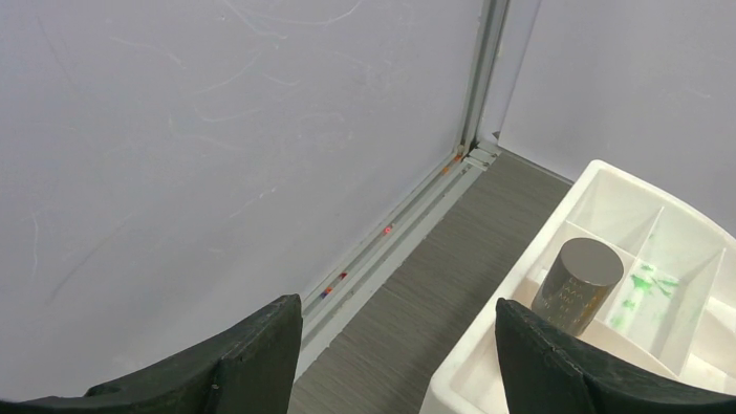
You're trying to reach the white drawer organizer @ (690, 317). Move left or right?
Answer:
It's right for the white drawer organizer @ (690, 317).
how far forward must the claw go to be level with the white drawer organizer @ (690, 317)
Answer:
7.9 centimetres more.
